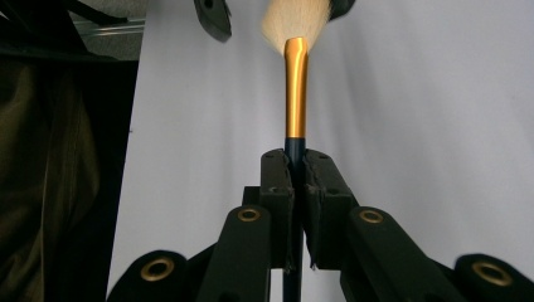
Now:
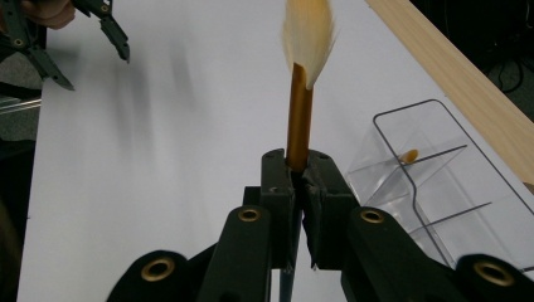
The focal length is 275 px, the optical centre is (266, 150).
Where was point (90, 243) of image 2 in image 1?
[199, 182]
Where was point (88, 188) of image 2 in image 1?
[200, 109]
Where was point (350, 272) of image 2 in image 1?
on the gripper
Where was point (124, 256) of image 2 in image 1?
hidden
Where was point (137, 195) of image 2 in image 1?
[266, 132]
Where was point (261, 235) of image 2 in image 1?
on the gripper
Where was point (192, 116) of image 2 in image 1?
[342, 43]
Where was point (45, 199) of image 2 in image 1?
[146, 112]
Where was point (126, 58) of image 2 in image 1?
out of view
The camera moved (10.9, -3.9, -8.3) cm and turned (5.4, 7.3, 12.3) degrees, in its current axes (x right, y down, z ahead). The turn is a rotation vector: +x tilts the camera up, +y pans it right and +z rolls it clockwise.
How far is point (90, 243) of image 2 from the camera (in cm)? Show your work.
In image 1: (199, 182)
Lens distortion: small
With the camera's turn undone = (199, 182) rotated by (-5.4, -7.3, -12.3) degrees = (171, 229)
Parallax in x = 171 − 90 = 81 px
Pixels from centre = 171 − 266 = -95 px
Depth = (focal length × move right − pixels from centre × move ahead) / parallax = (275 × 10.9 − (-95) × (-8.3)) / 81 = (2997.5 − 788.5) / 81 = 2209 / 81 = 27.3 cm
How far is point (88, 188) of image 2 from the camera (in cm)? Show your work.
In image 1: (200, 109)
Lens distortion: small
With the camera's turn undone = (200, 109) rotated by (-5.4, -7.3, -12.3) degrees = (158, 153)
Parallax in x = 158 − 88 = 70 px
Pixels from centre = 158 − 266 = -108 px
Depth = (focal length × move right − pixels from centre × move ahead) / parallax = (275 × 10.9 − (-108) × (-8.3)) / 70 = (2997.5 − 896.4) / 70 = 2101.1 / 70 = 30.0 cm
